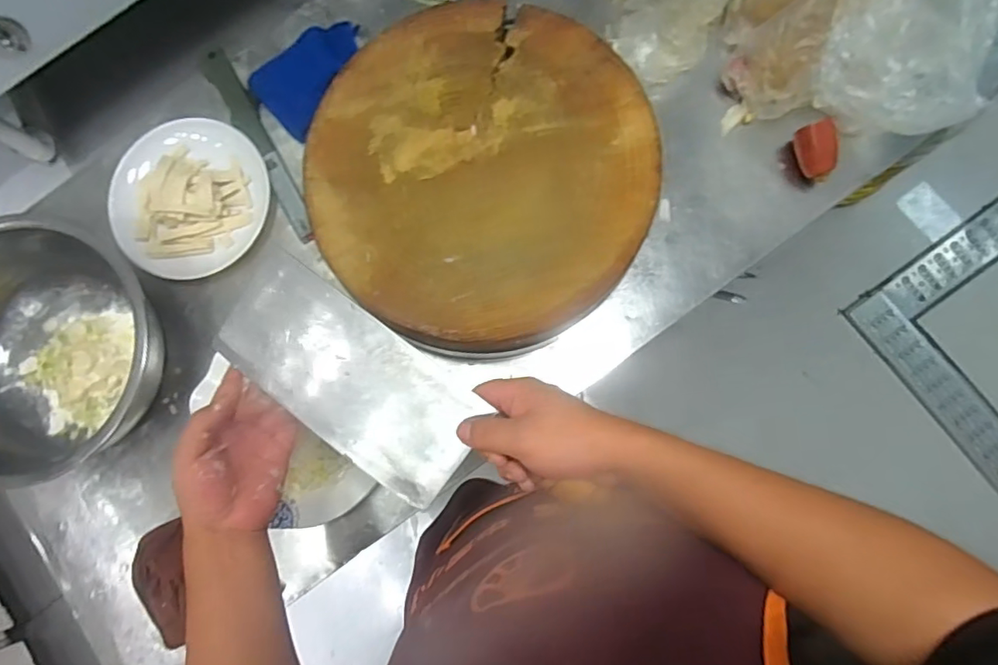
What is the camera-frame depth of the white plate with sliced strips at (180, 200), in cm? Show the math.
Edge pixels: (107, 200), (272, 200)
Real span across the view ~ 19.4 cm
Span in pixels = 272 - 107 = 165 px
Focal length ~ 560 px
Depth = focal length * real span / span in pixels = 560 * 19.4 / 165 = 65.8 cm
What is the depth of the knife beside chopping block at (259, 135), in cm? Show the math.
Edge pixels: (209, 51), (313, 238)
Real span across the view ~ 25.8 cm
Span in pixels = sqrt((313 - 209)**2 + (238 - 51)**2) = 214 px
Depth = focal length * real span / span in pixels = 560 * 25.8 / 214 = 67.5 cm
